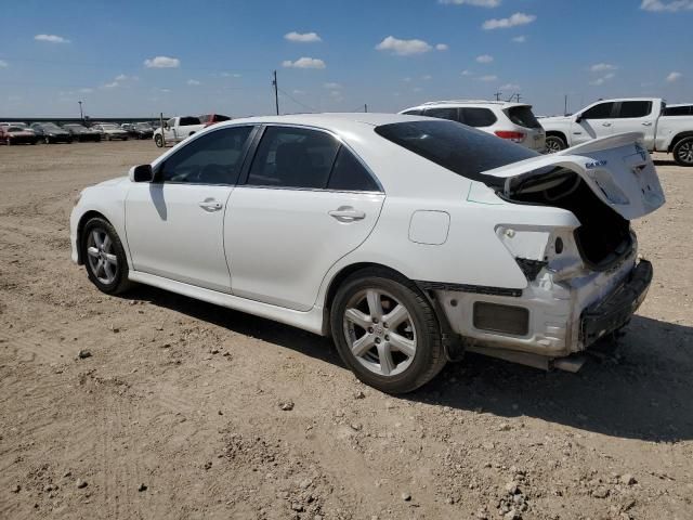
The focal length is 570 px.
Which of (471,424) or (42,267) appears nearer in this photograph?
(471,424)

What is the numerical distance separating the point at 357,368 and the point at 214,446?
97 cm

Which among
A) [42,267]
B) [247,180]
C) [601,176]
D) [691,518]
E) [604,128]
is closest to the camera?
[691,518]

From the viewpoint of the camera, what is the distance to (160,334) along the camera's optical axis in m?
4.39

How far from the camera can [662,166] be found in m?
15.6

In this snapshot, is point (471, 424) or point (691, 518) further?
point (471, 424)

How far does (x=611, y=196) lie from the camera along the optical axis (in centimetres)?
290

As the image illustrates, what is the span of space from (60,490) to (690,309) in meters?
4.60

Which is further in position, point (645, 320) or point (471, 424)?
point (645, 320)

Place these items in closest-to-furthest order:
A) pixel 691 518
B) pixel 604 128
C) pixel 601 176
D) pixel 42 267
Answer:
pixel 691 518, pixel 601 176, pixel 42 267, pixel 604 128

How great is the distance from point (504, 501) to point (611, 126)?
15.7 m

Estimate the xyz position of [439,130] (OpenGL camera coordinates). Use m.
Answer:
(0.61, 0.85, -3.75)

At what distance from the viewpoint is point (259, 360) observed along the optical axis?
3.93m

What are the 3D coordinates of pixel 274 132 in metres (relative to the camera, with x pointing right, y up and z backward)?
(-0.50, 0.88, -3.92)

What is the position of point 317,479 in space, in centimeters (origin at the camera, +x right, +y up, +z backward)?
(-13, -102, -265)

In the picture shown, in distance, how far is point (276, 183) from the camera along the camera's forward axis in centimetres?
379

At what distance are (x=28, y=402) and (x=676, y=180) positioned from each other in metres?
12.8

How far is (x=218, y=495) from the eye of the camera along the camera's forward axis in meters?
2.54

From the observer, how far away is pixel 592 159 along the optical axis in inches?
113

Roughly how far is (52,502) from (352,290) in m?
1.80

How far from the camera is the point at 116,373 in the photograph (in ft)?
12.3

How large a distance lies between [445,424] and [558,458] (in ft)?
1.95

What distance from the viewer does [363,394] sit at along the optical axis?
11.2 ft
